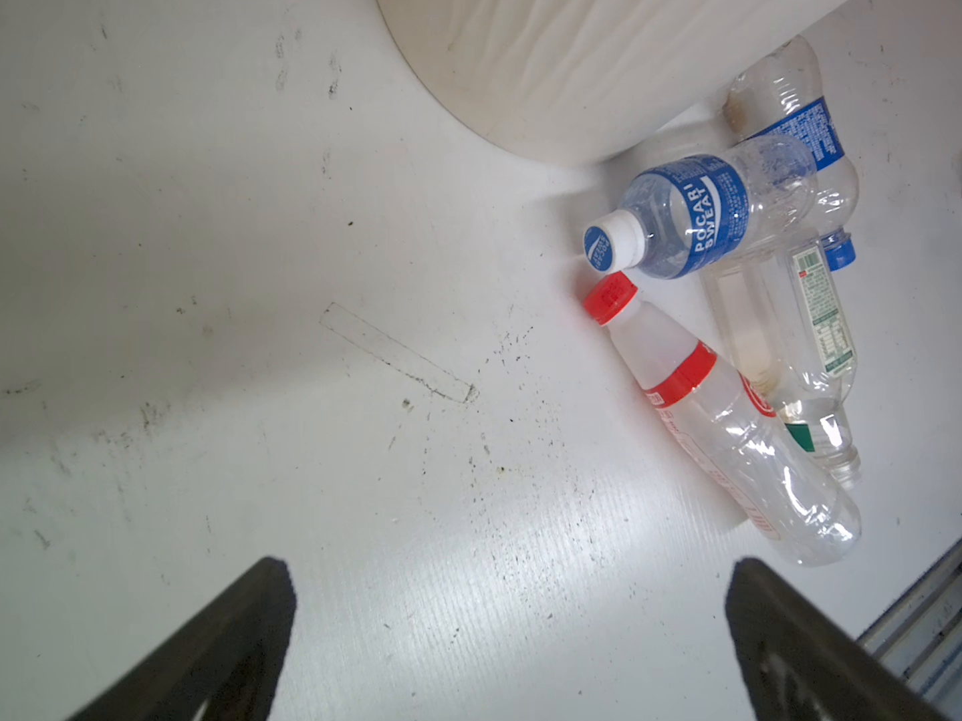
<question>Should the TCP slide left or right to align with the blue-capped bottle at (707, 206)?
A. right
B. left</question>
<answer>A</answer>
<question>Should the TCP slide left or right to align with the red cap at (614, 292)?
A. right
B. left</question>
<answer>A</answer>
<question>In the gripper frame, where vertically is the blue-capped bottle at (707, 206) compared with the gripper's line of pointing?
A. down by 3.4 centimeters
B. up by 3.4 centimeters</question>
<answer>B</answer>
